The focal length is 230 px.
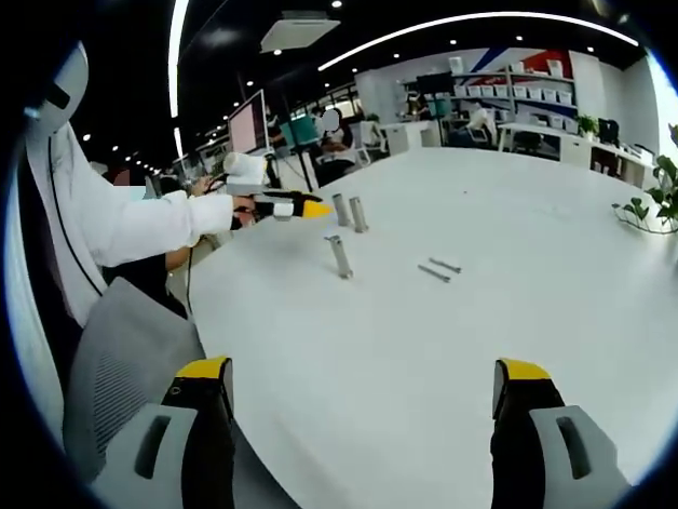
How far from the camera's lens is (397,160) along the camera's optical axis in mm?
876

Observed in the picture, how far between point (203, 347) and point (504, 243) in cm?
47.8

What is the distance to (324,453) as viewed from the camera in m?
0.134

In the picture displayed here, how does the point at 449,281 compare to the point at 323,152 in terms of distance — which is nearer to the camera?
the point at 449,281

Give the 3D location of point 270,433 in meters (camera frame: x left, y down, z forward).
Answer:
(0.066, 0.164, 0.157)

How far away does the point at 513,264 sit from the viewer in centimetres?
24.3

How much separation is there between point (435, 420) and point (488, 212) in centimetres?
38.1

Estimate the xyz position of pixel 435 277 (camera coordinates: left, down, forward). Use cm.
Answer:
(-12.3, 2.9, 27.3)

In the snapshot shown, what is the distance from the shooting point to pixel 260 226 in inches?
24.40

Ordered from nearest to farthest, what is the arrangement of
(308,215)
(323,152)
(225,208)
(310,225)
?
(225,208), (308,215), (310,225), (323,152)

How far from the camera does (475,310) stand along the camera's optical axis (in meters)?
0.211

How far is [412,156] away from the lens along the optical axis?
35.36 inches

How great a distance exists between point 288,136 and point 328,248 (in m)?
1.814

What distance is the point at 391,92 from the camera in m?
4.439

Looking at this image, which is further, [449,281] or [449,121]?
[449,121]

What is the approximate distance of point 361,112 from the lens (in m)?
5.018

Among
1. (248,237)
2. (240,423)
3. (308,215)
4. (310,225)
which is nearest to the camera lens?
(240,423)

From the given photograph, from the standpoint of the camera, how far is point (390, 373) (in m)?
0.187

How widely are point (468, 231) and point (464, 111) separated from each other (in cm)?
522.0

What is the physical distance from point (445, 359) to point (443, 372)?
0.014 m

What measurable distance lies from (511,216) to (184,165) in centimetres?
566.4

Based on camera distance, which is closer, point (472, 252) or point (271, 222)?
point (472, 252)

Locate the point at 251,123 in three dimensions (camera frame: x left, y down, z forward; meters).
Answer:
(0.340, -0.497, 0.725)
